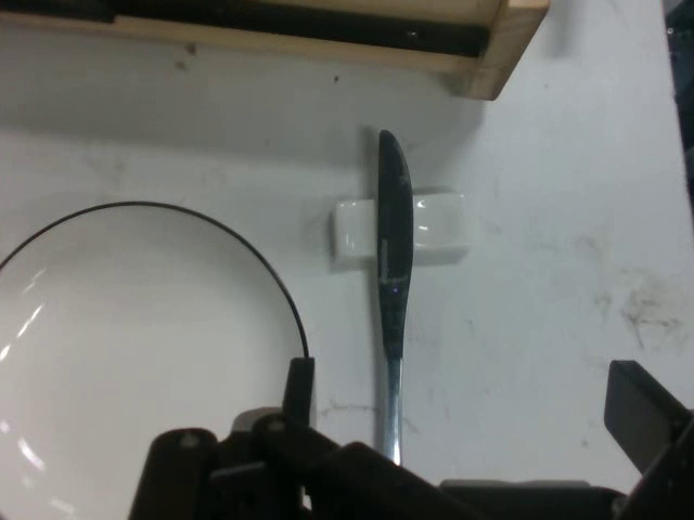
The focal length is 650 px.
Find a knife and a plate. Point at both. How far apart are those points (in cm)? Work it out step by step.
Knife: at (394, 235), depth: about 34.2 cm
Plate: at (148, 324), depth: about 35.3 cm
Gap across the image: about 14.0 cm
Depth gap = 35.3 - 34.2 = 1.1 cm
Distance = sqrt(gap across the image^2 + depth gap^2) = sqrt(14.0^2 + 1.1^2) = 14.0 cm
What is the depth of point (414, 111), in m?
0.374
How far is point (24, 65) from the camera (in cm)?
38.3
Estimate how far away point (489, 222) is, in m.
0.363
